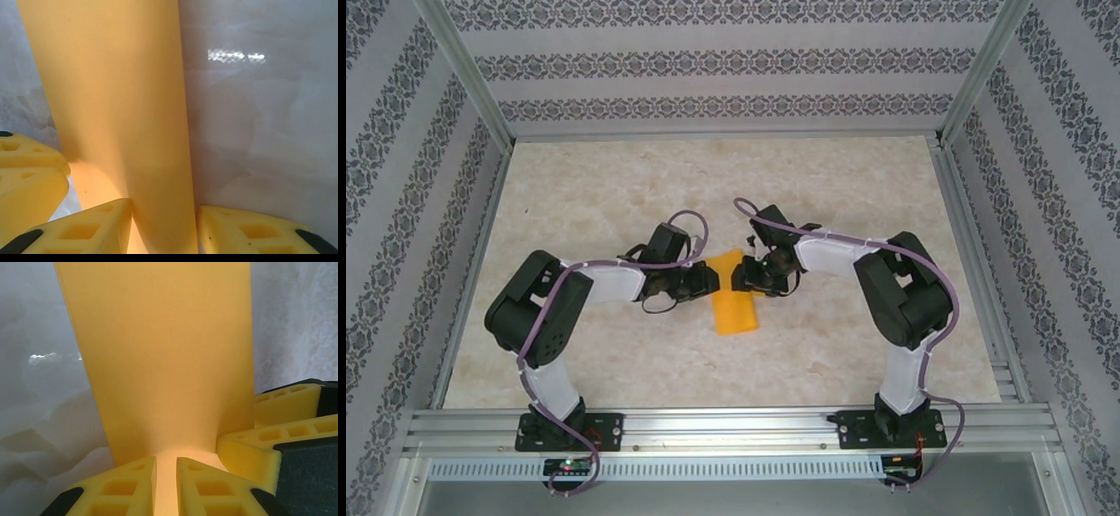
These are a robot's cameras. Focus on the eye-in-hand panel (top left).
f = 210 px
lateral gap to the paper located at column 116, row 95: 19 mm left
